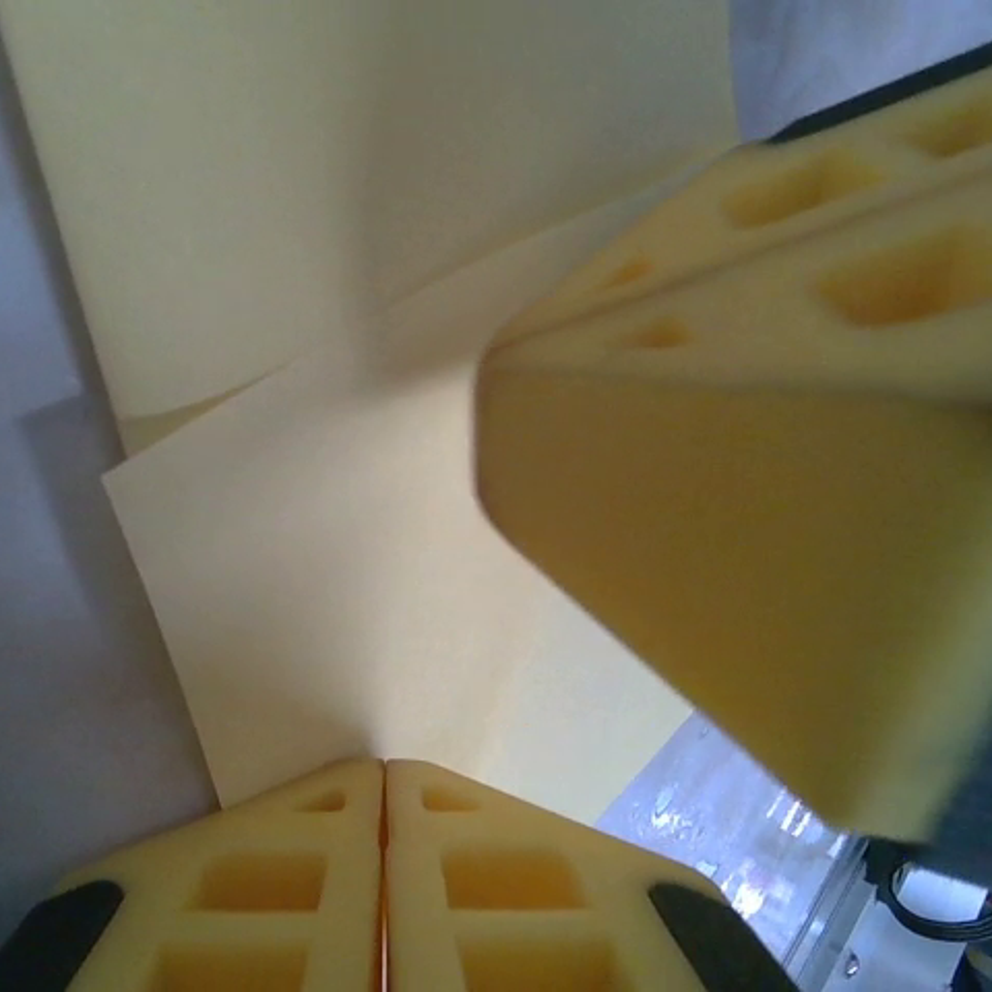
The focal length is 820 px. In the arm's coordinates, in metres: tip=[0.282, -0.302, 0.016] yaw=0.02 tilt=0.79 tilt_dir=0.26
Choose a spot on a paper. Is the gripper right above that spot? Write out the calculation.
Paper: at (269, 166)
Spot straight below the gripper: (372, 792)
Offset right in the image ≈ -0.013 m
Offset up in the image ≈ 0.066 m
Image right, in the arm's axes = (cos(yaw), sin(yaw)) = (cos(0.02), sin(0.02)) = (1.000, 0.020)
Image up, in the arm's axes = (-sin(yaw), cos(yaw)) = (-0.020, 1.000)
Move = offset right × image right + offset up × image up = -0.013 × (1.000, 0.020) + 0.066 × (-0.020, 1.000) = (-0.014, 0.066) m
Target = tip + move = (0.282, -0.302) + (-0.014, 0.066) = (0.268, -0.236) m
Length of the move = √((-0.014)² + 0.066²) = 0.067 m
Lined up (within 0.02 m)? 0.067 ≥ 0.02, so no
